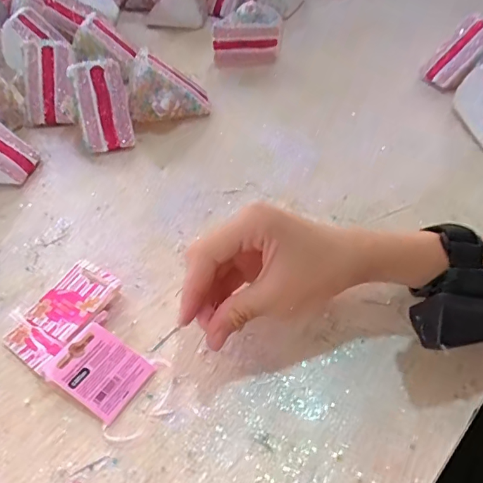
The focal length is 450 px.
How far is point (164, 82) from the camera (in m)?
0.450
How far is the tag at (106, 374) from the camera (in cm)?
29.2
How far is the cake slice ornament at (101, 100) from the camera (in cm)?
45.0
